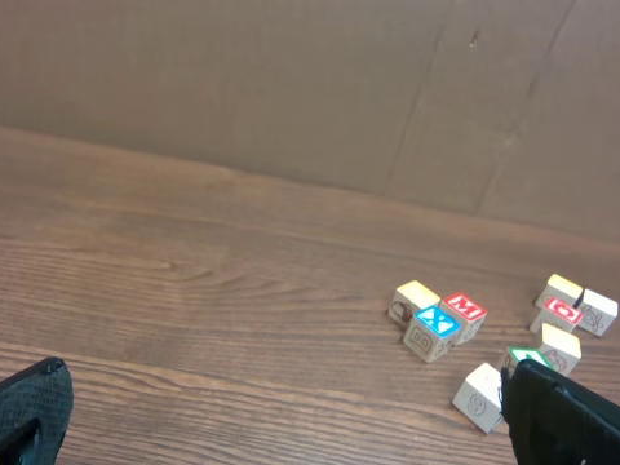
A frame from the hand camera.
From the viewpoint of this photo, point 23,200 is 17 inches away.
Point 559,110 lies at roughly 23 inches from the camera.
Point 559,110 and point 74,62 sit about 26 inches from each other.
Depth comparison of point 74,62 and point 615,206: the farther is point 615,206.
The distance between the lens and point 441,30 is 21 inches.
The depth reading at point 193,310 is 13 inches.
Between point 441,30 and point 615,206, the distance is 15 inches.
